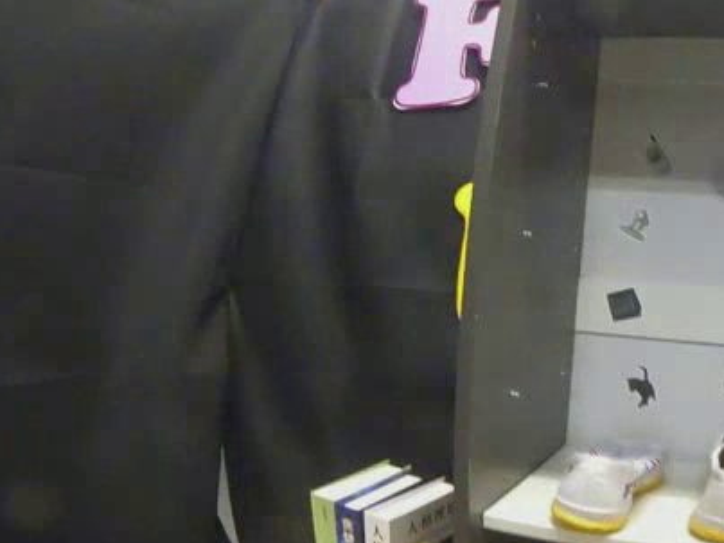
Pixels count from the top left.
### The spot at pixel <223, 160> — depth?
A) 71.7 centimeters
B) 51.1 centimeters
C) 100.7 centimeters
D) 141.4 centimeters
C)

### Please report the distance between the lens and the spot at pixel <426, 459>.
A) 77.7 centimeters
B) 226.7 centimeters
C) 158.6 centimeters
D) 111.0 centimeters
A)

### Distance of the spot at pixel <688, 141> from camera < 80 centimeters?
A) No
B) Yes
B)

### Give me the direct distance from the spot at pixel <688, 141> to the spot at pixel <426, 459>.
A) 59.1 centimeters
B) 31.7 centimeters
A)

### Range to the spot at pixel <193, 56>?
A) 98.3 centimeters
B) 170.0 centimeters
A)

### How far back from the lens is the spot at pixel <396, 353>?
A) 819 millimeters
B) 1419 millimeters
A)

